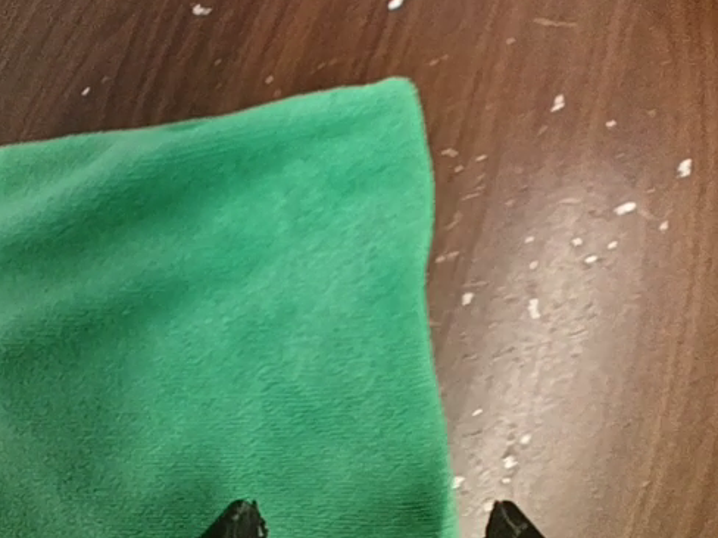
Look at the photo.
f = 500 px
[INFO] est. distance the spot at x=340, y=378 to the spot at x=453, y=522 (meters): 0.049
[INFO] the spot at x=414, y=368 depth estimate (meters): 0.121
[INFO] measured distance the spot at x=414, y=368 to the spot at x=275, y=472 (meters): 0.045
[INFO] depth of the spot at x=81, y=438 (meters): 0.122
